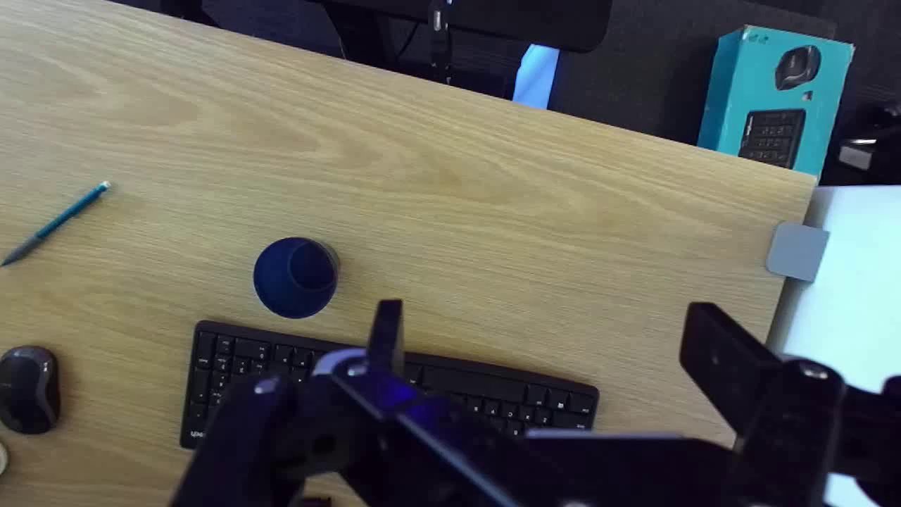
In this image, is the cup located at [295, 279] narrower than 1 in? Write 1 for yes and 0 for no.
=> 0
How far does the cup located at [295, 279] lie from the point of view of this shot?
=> about 54.0 cm
